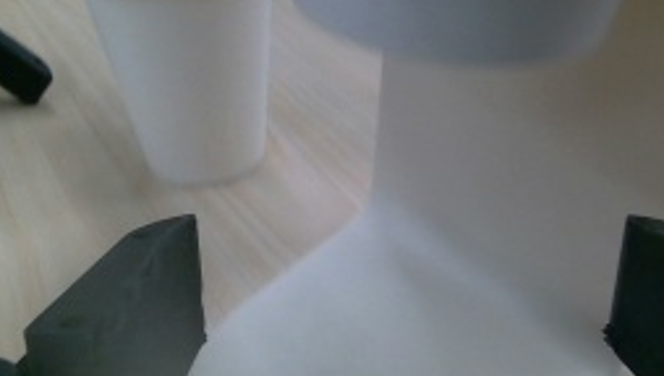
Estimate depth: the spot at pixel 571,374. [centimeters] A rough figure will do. The camera is 16 cm from the spot at pixel 571,374.
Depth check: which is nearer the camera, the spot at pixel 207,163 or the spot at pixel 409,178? The spot at pixel 409,178 sits closer.
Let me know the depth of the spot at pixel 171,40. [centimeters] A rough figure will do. Roughly 20 cm.
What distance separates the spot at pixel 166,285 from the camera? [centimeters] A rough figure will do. I'd estimate 8 cm.
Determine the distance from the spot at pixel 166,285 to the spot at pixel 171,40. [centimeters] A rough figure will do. Roughly 14 cm in a straight line.
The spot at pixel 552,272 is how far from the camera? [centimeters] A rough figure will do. The camera is 17 cm from the spot at pixel 552,272.
